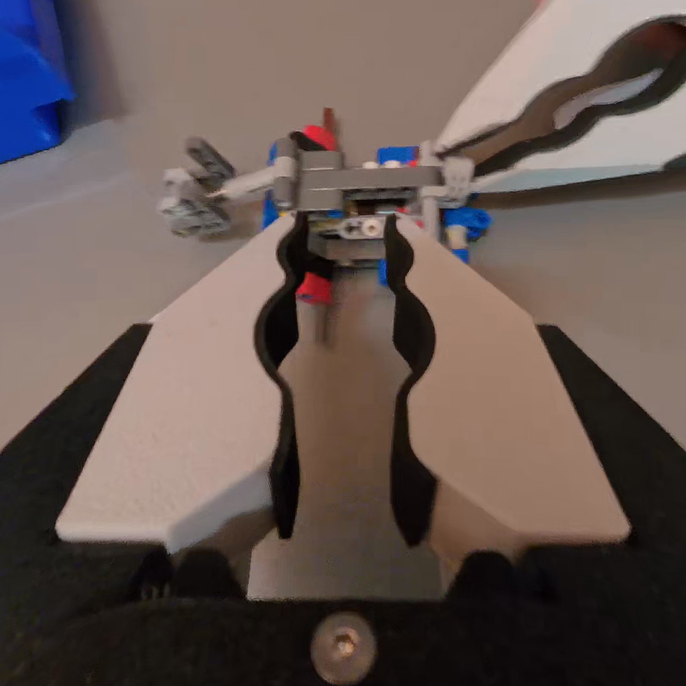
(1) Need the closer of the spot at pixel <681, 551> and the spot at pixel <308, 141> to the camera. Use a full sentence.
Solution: Of the two, the spot at pixel <681, 551> and the spot at pixel <308, 141>, the one nearest the camera is the spot at pixel <681, 551>.
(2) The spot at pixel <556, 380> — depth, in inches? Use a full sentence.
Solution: From the look of it, the spot at pixel <556, 380> is 3.4 inches from the camera.
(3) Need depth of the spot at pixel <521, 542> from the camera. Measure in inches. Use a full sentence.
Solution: From the lens, the spot at pixel <521, 542> is about 2.6 inches away.
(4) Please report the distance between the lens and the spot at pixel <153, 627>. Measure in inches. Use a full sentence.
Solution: The camera sees the spot at pixel <153, 627> at a depth of 2.2 inches.
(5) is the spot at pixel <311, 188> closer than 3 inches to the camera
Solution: no
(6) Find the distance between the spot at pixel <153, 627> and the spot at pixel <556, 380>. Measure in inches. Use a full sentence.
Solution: The spot at pixel <153, 627> and the spot at pixel <556, 380> are 2.5 inches apart.
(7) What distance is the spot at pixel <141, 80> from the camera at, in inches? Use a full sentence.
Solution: The distance between the lens and the spot at pixel <141, 80> is 9.5 inches.
